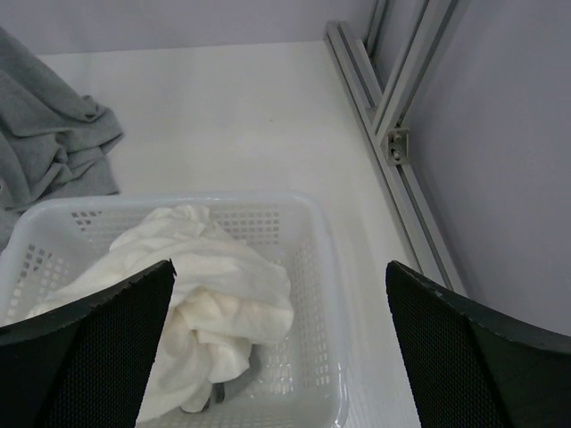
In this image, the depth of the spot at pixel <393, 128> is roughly 20.3 inches.
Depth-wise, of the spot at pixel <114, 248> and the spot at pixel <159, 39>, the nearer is the spot at pixel <114, 248>.
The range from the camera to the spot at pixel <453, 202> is 19.0 inches.
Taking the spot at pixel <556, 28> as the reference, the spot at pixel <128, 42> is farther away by 14.8 inches.
